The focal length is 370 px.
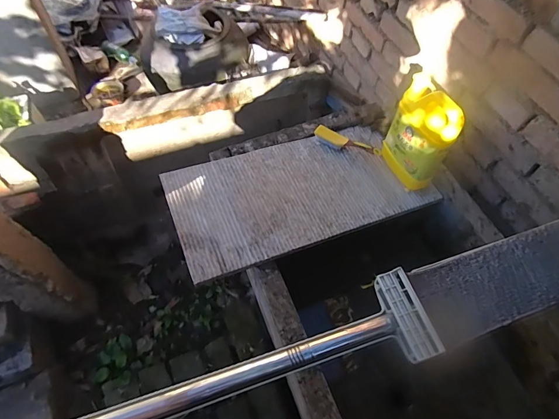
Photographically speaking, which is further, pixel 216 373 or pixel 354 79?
pixel 354 79

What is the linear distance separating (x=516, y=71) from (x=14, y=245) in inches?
48.93

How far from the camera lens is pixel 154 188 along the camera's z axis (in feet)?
4.859

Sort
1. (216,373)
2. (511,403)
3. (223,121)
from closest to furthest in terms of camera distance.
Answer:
(216,373) < (511,403) < (223,121)

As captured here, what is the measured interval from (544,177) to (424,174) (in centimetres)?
23.6

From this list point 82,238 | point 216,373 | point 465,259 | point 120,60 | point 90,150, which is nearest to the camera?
point 216,373

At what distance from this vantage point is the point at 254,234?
767mm

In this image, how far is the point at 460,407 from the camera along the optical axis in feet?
2.623

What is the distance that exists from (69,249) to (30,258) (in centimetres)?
25.4

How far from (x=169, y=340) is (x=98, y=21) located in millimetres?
1683

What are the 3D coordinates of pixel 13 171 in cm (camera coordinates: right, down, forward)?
(-80.6, -11.6, 117.4)

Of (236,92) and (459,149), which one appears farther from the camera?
(236,92)

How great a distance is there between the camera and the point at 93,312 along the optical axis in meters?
1.385

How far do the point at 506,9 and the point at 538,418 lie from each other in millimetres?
817

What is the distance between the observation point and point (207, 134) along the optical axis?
1364 mm

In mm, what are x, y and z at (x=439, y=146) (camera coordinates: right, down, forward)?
(323, -126, 742)

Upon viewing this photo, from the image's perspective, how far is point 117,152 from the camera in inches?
49.69

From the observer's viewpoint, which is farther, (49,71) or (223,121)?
(49,71)

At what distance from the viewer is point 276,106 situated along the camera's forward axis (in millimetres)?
1379

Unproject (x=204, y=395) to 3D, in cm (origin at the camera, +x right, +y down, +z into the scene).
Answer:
(-8.9, 22.5, 45.9)

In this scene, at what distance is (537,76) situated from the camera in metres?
0.692

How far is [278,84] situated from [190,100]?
312 mm

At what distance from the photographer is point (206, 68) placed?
1.466 meters
